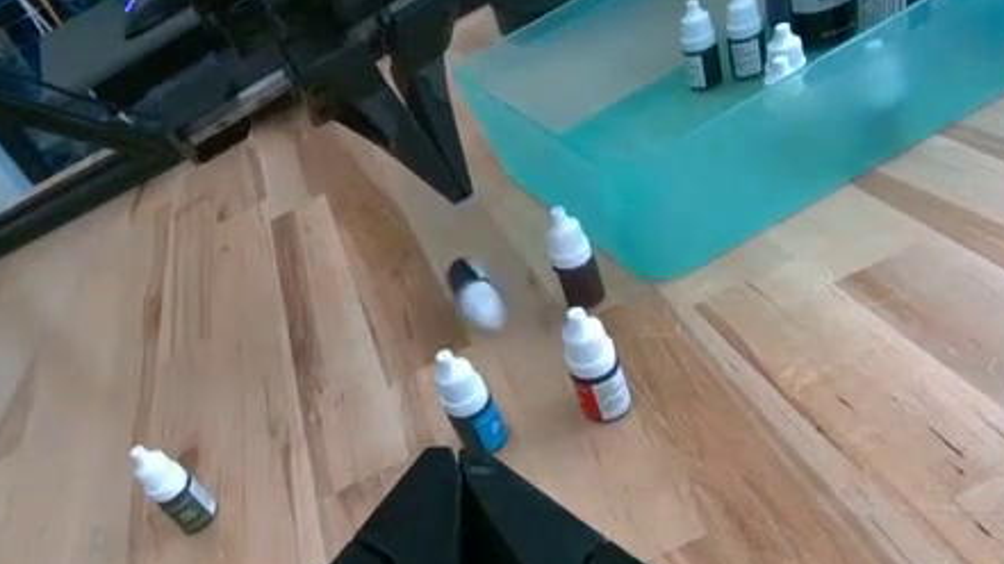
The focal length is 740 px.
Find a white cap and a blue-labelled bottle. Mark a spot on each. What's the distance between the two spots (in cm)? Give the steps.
White cap: at (590, 349), depth ≈ 26.1 cm
Blue-labelled bottle: at (467, 403), depth ≈ 27.4 cm
Offset across the image ≈ 4.7 cm
Depth offset = 27.4 - 26.1 = 1.3 cm
Distance = sqrt(offset across the image^2 + depth offset^2) = sqrt(4.7^2 + 1.3^2) = 4.9 cm
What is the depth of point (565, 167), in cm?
32.9
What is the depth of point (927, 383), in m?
0.238
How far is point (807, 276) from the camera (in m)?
0.292
